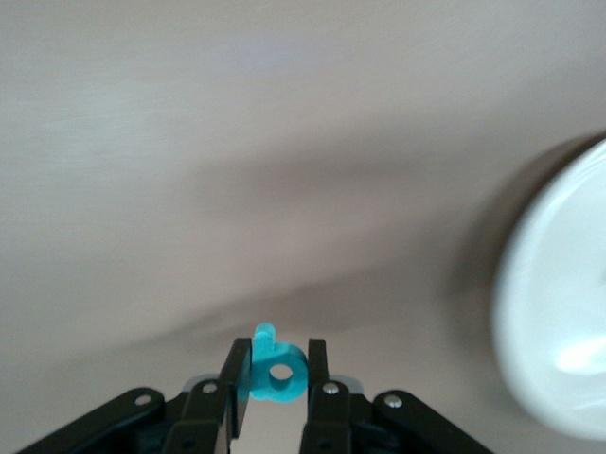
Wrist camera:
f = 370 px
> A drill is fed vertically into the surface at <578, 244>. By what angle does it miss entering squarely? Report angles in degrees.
3 degrees
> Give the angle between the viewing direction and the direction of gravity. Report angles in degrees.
14 degrees
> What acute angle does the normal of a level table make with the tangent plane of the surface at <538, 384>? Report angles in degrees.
63 degrees
